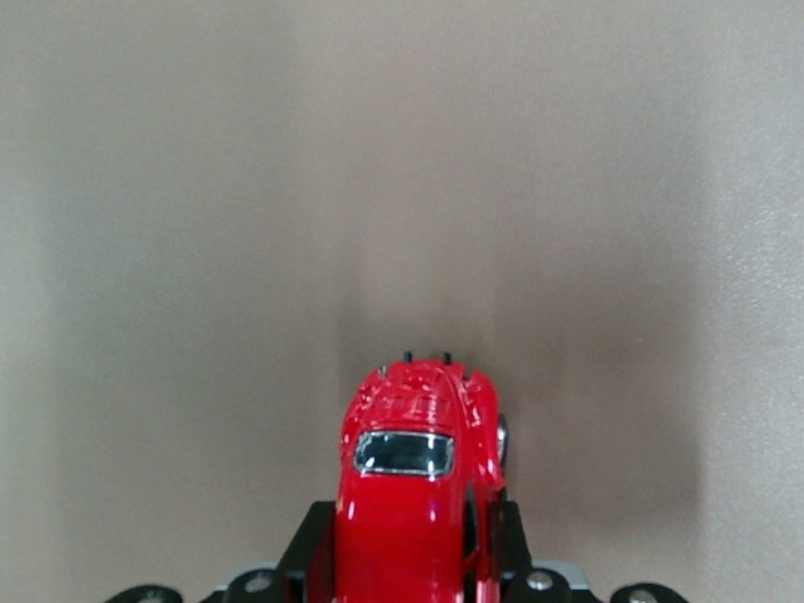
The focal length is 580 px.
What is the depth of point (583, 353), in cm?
16.0
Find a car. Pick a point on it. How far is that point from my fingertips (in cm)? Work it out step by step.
Where the fingertips would meet: pixel (412, 532), depth ≈ 16.4 cm
Car: pixel (422, 449), depth ≈ 14.0 cm
Forward = object depth - fingertip depth = 14.0 - 16.4 = -2.4 cm
Right of the fingertips ≈ 0.4 cm
Down from the fingertips ≈ -2.9 cm
Distance = √(forward² + right² + down²) = √((-2.4)² + 0.4² + (-2.9)²) = 3.8 cm
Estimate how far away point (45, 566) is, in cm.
21.8
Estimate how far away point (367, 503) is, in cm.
13.9
